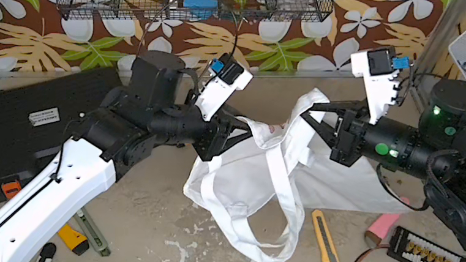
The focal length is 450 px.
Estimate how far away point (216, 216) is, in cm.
70.7
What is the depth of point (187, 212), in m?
0.974
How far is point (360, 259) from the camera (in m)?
0.907
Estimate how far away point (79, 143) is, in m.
0.529
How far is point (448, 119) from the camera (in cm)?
47.3
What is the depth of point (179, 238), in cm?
93.8
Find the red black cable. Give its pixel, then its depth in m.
(359, 257), 0.909 m
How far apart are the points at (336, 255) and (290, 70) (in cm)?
55.8
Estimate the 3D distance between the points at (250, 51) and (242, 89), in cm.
61.0
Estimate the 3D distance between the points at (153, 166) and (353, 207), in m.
0.449
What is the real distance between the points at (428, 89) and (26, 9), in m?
1.119
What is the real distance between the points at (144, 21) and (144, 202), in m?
0.463
